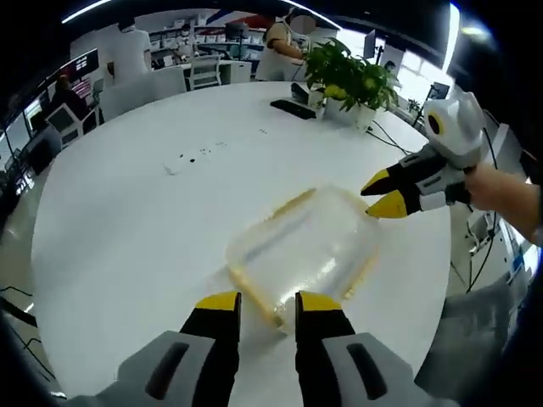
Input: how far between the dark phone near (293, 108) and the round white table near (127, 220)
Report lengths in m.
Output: 0.618
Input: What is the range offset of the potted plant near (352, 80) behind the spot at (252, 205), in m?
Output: 0.149
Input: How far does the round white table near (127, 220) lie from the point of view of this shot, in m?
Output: 0.223
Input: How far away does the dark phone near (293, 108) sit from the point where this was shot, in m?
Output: 0.580
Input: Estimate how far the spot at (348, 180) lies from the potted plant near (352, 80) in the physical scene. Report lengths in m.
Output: 0.379
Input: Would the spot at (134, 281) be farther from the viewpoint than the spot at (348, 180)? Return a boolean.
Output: False
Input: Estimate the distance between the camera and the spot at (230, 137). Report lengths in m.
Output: 0.398
